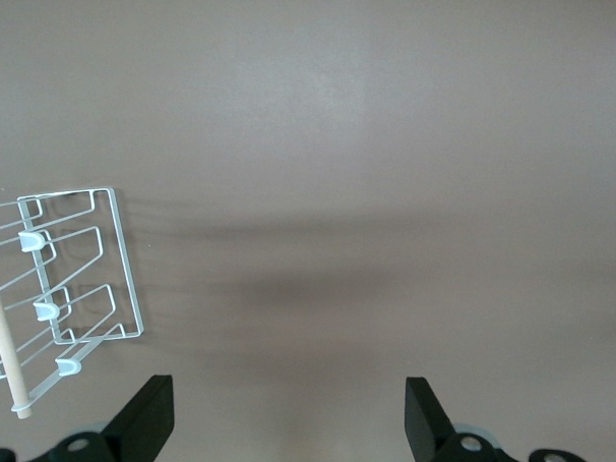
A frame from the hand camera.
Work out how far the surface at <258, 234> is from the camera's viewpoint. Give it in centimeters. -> 57.7 centimeters
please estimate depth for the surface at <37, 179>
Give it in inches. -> 22.1 inches
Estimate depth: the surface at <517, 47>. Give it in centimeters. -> 51.4 centimeters
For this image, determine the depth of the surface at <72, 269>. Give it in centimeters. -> 59.3 centimeters
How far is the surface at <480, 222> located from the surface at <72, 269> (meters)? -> 0.608 meters
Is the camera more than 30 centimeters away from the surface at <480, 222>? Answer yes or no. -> yes
